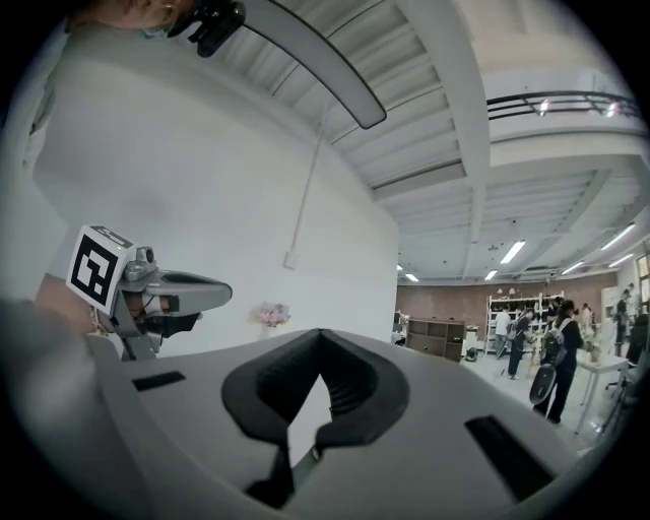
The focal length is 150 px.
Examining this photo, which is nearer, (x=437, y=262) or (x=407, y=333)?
(x=407, y=333)

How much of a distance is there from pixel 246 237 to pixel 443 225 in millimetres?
2983

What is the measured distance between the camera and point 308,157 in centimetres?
114.0

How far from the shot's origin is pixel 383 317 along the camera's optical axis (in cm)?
188.3

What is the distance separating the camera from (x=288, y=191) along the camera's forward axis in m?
0.99

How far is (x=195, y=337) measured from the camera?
1.768ft

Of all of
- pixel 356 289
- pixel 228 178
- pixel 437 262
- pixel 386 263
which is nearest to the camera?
pixel 228 178

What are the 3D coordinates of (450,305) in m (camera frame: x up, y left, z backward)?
(-1.782, -4.579, -4.490)

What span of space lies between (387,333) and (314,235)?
1816 mm

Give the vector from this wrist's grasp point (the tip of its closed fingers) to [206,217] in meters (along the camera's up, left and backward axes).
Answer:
(0.239, 0.562, -0.525)

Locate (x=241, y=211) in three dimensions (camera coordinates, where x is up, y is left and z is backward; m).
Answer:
(0.240, 0.446, -0.759)

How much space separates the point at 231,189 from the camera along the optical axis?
2.360ft

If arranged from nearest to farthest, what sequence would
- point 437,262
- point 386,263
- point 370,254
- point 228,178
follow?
point 228,178 < point 370,254 < point 386,263 < point 437,262

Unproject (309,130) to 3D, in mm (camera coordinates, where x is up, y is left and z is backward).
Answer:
(1150, 132, -1176)

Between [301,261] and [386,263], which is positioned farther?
[386,263]

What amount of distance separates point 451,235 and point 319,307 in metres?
2.97

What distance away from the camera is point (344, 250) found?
4.507 ft

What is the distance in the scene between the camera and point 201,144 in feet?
1.93

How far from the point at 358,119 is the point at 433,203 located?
5.737ft

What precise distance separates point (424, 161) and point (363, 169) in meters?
0.69

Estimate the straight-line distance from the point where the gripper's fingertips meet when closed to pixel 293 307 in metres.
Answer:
0.90

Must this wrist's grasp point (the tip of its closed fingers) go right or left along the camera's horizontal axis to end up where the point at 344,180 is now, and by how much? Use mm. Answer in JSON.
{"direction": "right", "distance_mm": 225}

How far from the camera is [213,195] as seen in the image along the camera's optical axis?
65.5 cm

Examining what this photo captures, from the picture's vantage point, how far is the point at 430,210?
6.708ft

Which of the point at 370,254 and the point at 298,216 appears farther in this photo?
the point at 370,254

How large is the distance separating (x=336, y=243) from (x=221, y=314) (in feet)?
3.21

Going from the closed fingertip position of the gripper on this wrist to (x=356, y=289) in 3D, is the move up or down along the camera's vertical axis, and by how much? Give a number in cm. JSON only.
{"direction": "down", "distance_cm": 28.1}
